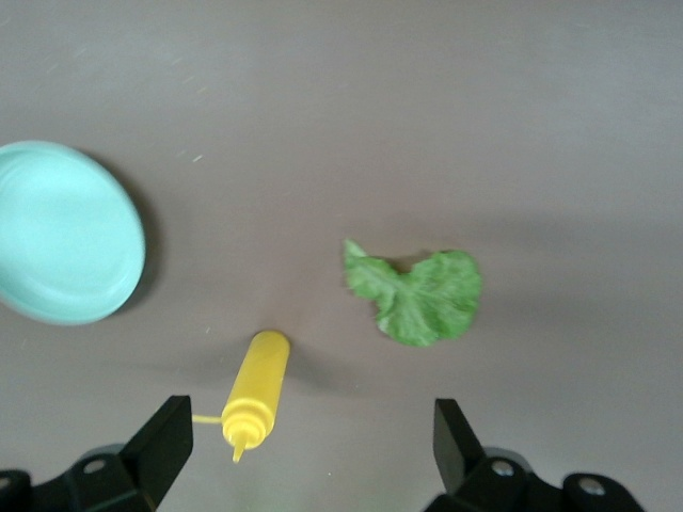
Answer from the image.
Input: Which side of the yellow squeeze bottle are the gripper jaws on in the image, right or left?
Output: Right.
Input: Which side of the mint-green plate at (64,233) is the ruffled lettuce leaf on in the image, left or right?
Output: Right.
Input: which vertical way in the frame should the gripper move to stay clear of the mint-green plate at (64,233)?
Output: Down.
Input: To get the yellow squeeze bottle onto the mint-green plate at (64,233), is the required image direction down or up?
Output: Up.
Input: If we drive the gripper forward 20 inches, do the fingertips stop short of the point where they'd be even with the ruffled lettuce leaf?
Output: No.
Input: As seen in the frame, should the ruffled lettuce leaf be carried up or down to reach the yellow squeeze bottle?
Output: Down.
